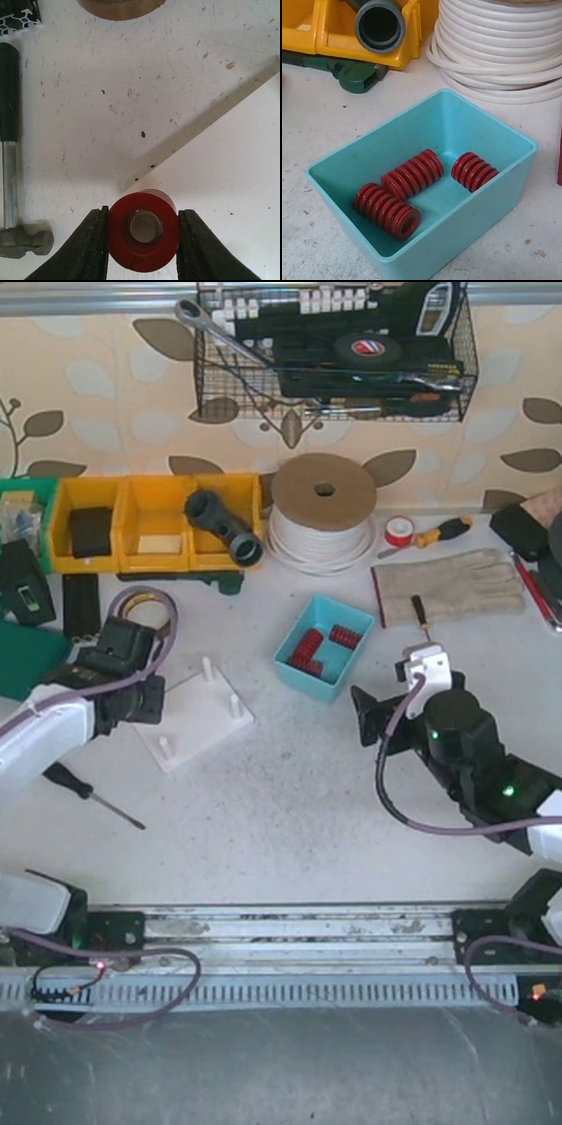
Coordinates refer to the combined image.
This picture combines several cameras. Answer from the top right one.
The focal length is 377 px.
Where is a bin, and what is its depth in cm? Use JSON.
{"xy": [445, 250], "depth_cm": 27.1}
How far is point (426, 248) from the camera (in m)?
0.247
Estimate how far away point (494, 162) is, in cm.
33.4
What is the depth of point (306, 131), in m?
0.417
